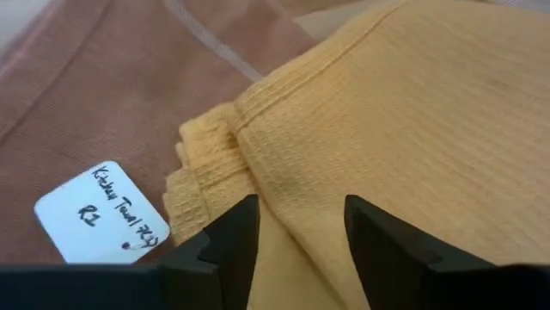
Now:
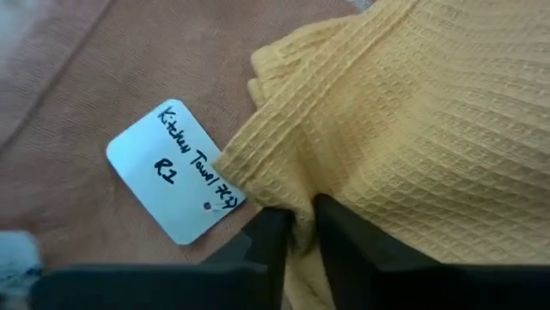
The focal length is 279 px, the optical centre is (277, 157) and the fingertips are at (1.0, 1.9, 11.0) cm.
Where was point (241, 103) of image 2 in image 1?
[170, 161]
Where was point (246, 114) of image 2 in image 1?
[172, 169]
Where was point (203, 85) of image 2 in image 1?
[136, 148]
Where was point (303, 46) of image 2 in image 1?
[220, 118]
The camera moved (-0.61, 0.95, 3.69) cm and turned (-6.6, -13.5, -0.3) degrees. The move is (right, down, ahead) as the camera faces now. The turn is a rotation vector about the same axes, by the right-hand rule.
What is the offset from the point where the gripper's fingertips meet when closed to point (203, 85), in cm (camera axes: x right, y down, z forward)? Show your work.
In image 1: (136, 148)
Lens distortion: small
Without the rotation = (136, 148) rotated by (6.6, 13.5, 0.3) degrees = (210, 117)
Parallax in y = 117 − 85 = 32 px
Pixels from centre = 117 − 157 = -40 px
Depth = (focal length × move down − pixels from centre × move ahead) / parallax = (279 × 0.95 − (-40) × 3.69) / 32 = (265.05 − (-147.6)) / 32 = 412.65 / 32 = 12.9 cm
Right of the camera = (x − centre x) × depth / focal length = (203 − 277) × 12.9 / 279 = -3.4 cm
Down from the camera = (y − centre y) × depth / focal length = (85 − 157) × 12.9 / 279 = -3.3 cm
Offset = (right, down, depth) − fingertips = (-3.4, -3.3, 12.9) − (1.0, 1.9, 11.0) = (-4.4, -5.2, 1.9) cm
Between the fingers? no
